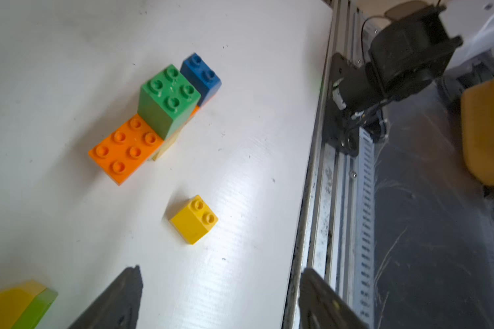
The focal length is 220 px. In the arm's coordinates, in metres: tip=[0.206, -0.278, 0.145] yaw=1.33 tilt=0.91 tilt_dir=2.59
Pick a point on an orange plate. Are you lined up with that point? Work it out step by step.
Orange plate: at (123, 151)
Going straight down, the gripper lands at: (168, 263)
Error right in the picture ≈ -0.051 m
Error up in the picture ≈ 0.077 m
Picture right, in the arm's axes = (cos(yaw), sin(yaw)) = (cos(1.33), sin(1.33)) = (0.238, 0.971)
Picture up, in the arm's axes = (-sin(yaw), cos(yaw)) = (-0.971, 0.238)
Move = error right * picture right + error up * picture up = -0.051 * (0.238, 0.971) + 0.077 * (-0.971, 0.238) = (-0.087, -0.031) m
Goal = tip + move = (0.206, -0.278) + (-0.087, -0.031) = (0.119, -0.309) m
Length of the move = sqrt((-0.087)^2 + (-0.031)^2) = 0.092 m
Lined up (within 0.02 m)? 0.092 >= 0.02, so no
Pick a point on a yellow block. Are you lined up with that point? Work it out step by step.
Yellow block: at (195, 218)
Going straight down, the gripper lands at: (168, 263)
Error right in the picture ≈ 0.018 m
Error up in the picture ≈ 0.036 m
Picture right, in the arm's axes = (cos(yaw), sin(yaw)) = (cos(1.33), sin(1.33)) = (0.238, 0.971)
Picture up, in the arm's axes = (-sin(yaw), cos(yaw)) = (-0.971, 0.238)
Move = error right * picture right + error up * picture up = 0.018 * (0.238, 0.971) + 0.036 * (-0.971, 0.238) = (-0.031, 0.026) m
Goal = tip + move = (0.206, -0.278) + (-0.031, 0.026) = (0.175, -0.252) m
Length of the move = sqrt((-0.031)^2 + 0.026^2) = 0.040 m
Lined up (within 0.02 m)? 0.040 >= 0.02, so no
